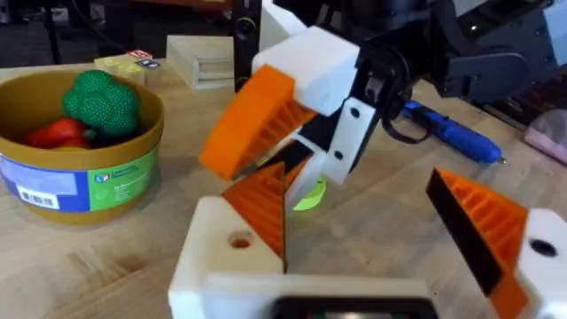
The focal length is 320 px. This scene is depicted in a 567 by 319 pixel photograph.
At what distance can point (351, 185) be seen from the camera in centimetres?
46.7

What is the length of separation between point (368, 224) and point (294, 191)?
0.210 meters

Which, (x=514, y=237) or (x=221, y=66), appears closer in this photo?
(x=514, y=237)

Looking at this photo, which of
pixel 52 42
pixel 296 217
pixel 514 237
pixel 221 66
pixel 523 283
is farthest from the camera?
pixel 52 42

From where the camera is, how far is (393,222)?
0.428 metres

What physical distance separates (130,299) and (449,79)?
299 millimetres

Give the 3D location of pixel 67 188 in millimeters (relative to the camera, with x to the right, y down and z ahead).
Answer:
(-174, 21, 263)

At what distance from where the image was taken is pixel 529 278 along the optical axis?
3.90 inches

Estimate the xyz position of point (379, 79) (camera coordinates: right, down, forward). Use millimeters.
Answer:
(61, -52, 199)

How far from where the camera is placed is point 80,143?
312mm

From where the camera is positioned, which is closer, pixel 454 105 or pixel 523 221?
pixel 523 221

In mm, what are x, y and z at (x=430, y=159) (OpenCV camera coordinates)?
(272, -5, 590)

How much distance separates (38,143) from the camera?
0.996 ft

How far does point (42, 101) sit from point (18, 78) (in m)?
0.031

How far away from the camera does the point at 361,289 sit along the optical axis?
8.2cm

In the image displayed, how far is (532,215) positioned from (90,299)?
29.8 cm

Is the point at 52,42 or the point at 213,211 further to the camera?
the point at 52,42

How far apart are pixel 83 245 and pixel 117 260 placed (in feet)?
0.115

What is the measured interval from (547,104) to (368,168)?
1.741 metres

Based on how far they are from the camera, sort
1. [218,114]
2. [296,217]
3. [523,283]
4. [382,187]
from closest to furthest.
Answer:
1. [523,283]
2. [296,217]
3. [382,187]
4. [218,114]

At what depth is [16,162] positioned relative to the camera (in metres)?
0.244

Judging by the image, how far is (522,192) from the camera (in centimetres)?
58.3

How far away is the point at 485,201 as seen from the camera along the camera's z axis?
139 mm
